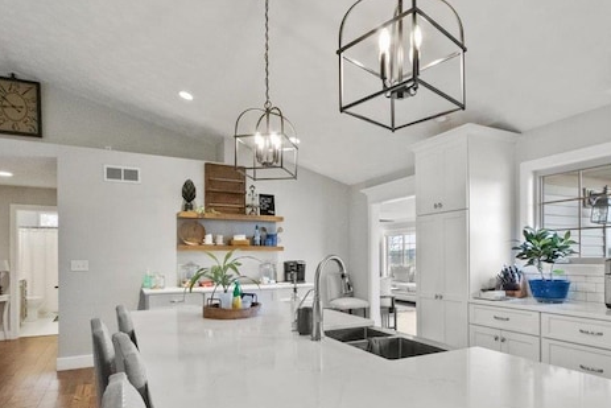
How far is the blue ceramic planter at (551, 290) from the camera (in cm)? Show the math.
Opposite edges: (528, 284), (570, 285)
Actual span ≈ 33.5 cm
Span in pixels = √((570 - 528)² + (285 - 284)²) = 42 px
Focal length ≈ 410 px
Distance from the camera = focal length × actual span / span in pixels = 410 × 33.5 / 42 = 327.0 cm
